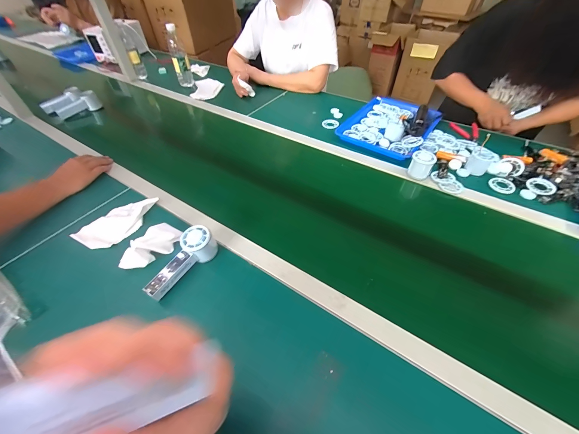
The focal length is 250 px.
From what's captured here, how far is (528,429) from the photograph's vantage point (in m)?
0.336

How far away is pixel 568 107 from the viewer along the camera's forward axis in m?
0.860

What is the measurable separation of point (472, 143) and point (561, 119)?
426 mm

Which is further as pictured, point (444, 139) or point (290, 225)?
point (290, 225)

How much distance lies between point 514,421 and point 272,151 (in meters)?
0.954

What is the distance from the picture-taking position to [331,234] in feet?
4.215

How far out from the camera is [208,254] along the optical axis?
1.715 feet

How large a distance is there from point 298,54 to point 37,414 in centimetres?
128.7

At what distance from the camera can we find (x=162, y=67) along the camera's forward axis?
1288 mm

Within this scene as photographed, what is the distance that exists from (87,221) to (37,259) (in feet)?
0.383

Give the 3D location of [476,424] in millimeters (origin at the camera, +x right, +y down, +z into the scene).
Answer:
(290, 321, 391)

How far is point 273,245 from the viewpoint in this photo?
122.4 centimetres

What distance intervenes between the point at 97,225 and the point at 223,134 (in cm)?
47.2

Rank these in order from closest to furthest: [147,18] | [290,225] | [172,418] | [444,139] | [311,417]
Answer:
1. [172,418]
2. [311,417]
3. [444,139]
4. [290,225]
5. [147,18]

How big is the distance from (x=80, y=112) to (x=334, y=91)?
221.1 cm

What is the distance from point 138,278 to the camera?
1.652 ft

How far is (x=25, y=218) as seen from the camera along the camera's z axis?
596 mm

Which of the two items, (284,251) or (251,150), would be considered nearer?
(251,150)

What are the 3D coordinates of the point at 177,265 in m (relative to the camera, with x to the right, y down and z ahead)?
(-0.208, 0.090, 0.469)

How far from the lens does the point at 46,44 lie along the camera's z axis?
1661 mm

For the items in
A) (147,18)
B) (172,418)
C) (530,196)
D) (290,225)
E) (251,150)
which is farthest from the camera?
(147,18)

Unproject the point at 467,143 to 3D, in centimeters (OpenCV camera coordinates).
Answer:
(54.5, -22.3, 77.1)
